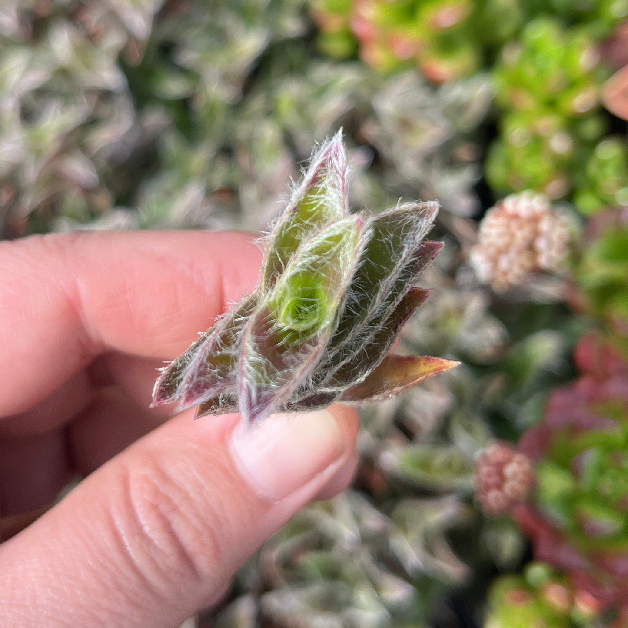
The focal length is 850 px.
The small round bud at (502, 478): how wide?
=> 1.2 centimeters
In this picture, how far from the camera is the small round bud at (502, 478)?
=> 17.3 centimeters
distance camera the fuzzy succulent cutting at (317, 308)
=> 10.4 centimeters
